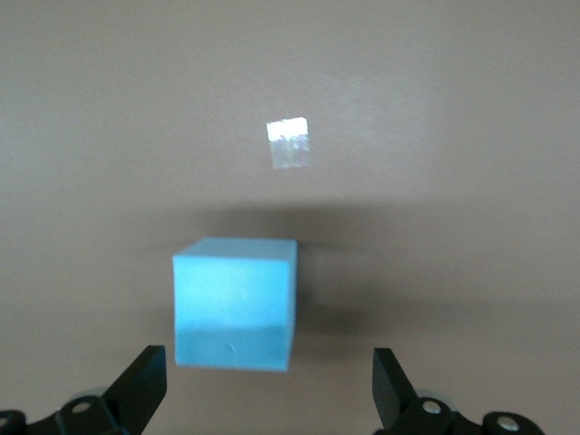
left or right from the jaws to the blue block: left
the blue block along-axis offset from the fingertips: 3 centimeters
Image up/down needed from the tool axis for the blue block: up
